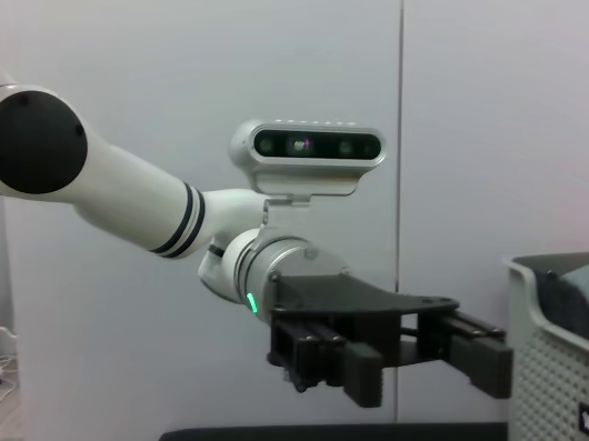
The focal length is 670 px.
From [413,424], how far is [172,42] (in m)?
0.47

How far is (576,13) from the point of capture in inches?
27.03

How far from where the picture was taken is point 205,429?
72.5cm

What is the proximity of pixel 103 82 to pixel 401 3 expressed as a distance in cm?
31.0

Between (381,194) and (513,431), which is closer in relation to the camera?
(513,431)

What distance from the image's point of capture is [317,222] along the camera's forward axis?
0.71 metres

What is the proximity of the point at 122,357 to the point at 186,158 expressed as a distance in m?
0.23

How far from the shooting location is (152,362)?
0.73m

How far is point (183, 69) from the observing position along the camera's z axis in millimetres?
685

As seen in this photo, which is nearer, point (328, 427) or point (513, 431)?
point (513, 431)

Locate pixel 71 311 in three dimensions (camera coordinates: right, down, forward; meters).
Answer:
(-0.239, 0.098, 0.721)

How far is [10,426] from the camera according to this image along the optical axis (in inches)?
64.89

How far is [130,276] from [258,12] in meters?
0.30

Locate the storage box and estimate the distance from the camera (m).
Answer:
(572, 399), 0.514 m

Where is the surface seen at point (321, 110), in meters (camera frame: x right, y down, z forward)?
(0.028, -0.113, 0.694)

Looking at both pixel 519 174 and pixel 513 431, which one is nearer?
pixel 513 431

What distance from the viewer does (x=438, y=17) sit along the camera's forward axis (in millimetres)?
683

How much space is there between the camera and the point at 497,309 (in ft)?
2.41
